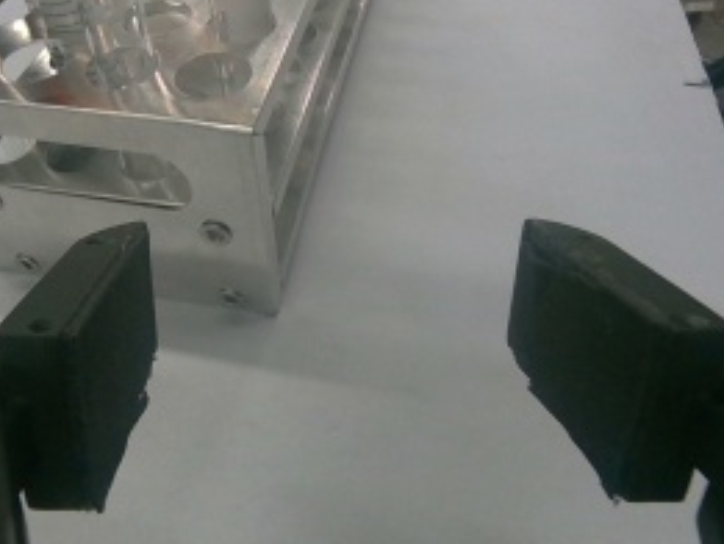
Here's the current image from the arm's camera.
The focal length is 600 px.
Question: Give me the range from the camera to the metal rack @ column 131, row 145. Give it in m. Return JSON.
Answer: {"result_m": 0.139}

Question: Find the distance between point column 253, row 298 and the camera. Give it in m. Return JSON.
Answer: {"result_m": 0.182}

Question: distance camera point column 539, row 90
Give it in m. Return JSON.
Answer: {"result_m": 0.268}

